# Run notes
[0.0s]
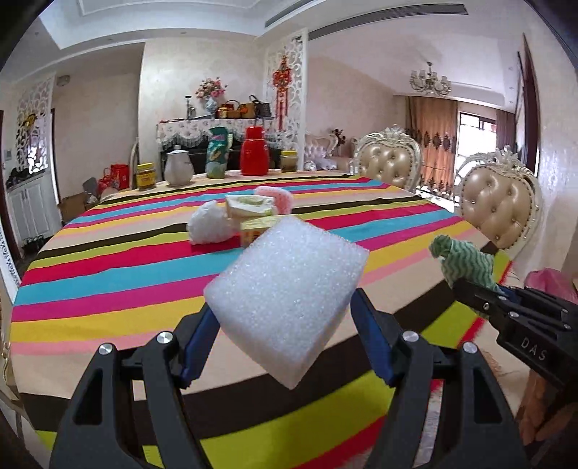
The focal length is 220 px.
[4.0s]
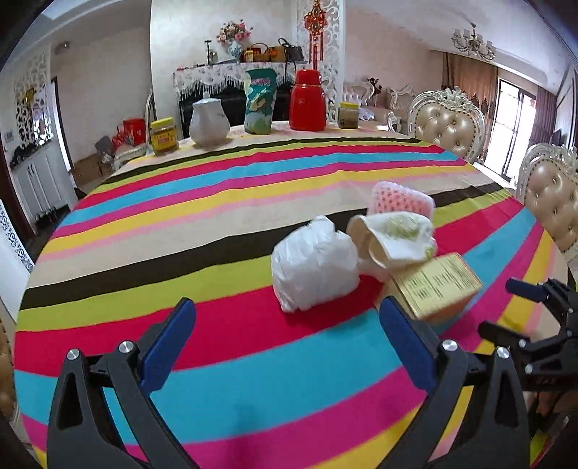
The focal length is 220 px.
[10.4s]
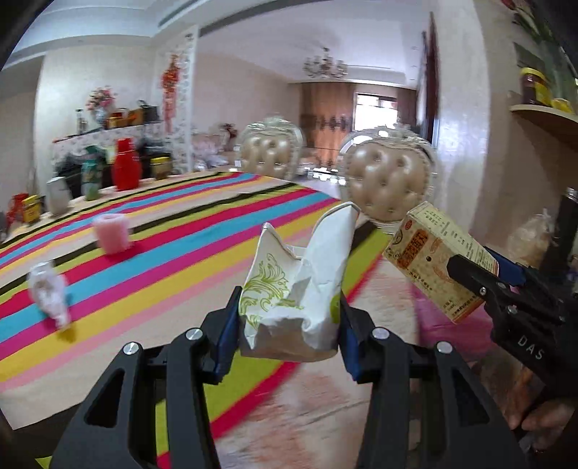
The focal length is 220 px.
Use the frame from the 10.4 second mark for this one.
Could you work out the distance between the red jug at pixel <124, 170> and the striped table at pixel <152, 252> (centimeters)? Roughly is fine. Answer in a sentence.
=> My estimate is 69 cm.
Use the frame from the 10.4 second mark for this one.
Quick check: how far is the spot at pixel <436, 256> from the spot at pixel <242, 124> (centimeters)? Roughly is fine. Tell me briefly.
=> approx 456 cm
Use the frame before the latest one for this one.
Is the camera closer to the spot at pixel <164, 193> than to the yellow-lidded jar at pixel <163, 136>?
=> Yes
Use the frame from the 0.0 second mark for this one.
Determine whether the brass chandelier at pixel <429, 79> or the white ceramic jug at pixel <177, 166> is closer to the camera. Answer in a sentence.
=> The white ceramic jug is closest.
